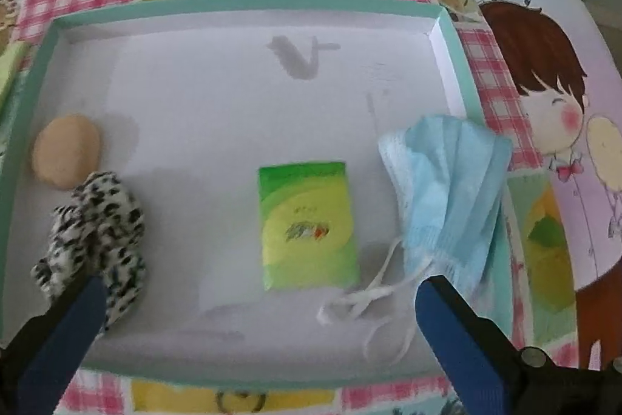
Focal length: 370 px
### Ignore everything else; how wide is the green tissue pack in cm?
4.5 centimeters

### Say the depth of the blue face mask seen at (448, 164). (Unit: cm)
17.2 centimeters

